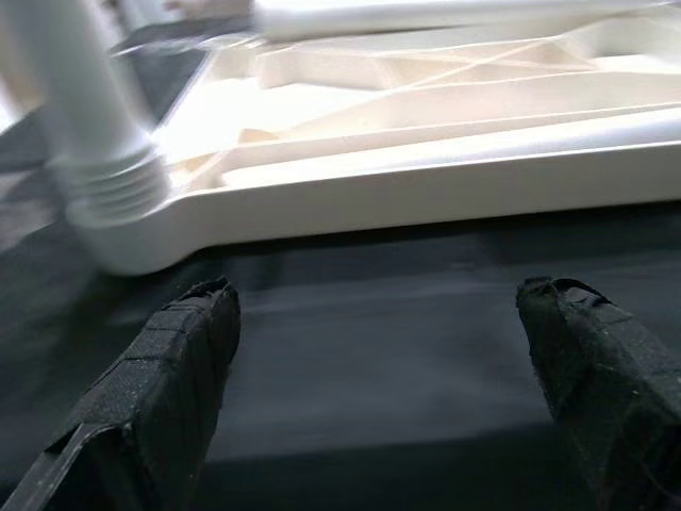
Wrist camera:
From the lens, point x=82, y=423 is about 5.8 centimeters away.
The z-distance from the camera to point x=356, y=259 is 18.5 centimeters.
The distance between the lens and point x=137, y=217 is 17.9 centimeters.
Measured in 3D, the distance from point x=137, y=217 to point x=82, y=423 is 13.5 centimeters.
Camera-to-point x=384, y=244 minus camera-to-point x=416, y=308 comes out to 2.7 centimeters.
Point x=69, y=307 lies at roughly 17.9 centimeters from the camera.
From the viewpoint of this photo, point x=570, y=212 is 19.0 centimeters away.
